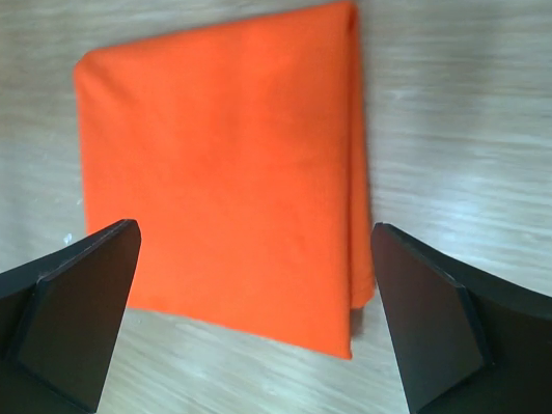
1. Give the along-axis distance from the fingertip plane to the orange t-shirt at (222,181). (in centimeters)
8.8
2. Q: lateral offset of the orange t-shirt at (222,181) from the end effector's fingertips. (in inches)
0.9 left
